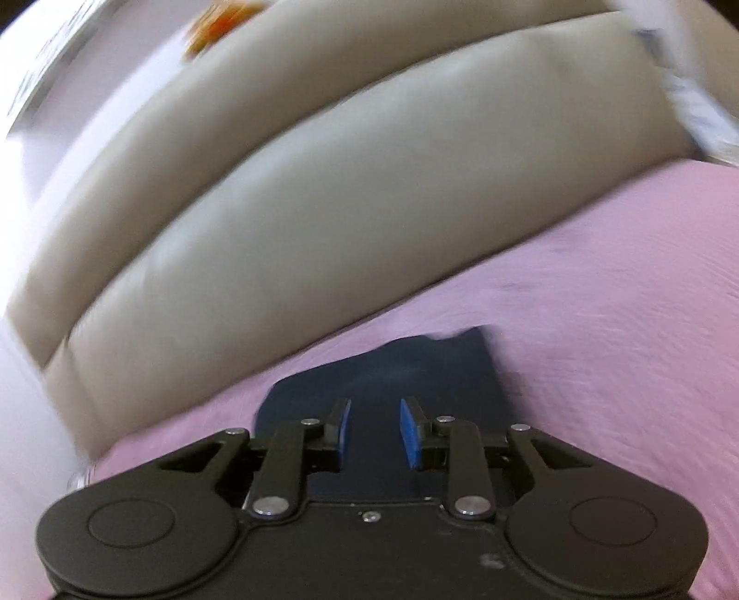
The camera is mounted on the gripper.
| range to the spot at pixel column 274, row 507 | 2.2 inches. |
| range to the spot at pixel column 581, row 159 | 19.1 inches. |
| range to the spot at pixel column 137, row 143 | 19.6 inches. |
| range to the spot at pixel column 570, row 389 | 10.0 inches. |
| range to the spot at pixel column 560, row 564 | 1.4 inches. |
| range to the spot at pixel column 212, row 380 | 25.6 inches. |
| lens-to-spot at pixel column 245, row 382 distance | 24.5 inches. |
